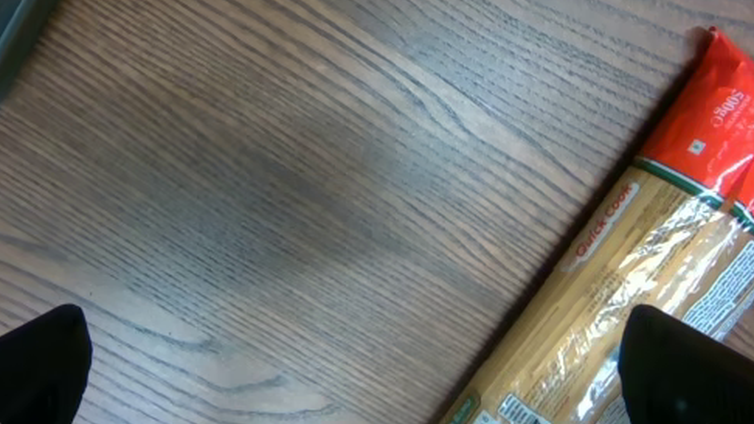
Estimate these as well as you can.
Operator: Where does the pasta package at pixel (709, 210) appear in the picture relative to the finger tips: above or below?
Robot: The pasta package at pixel (709, 210) appears above the finger tips in the picture.
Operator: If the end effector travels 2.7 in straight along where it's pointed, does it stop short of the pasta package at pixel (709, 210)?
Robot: Yes
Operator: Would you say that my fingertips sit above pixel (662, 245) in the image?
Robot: No.
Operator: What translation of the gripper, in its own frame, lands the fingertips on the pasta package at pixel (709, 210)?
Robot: Move the gripper 15.8 cm to the right, 4.5 cm down and 11.5 cm forward.
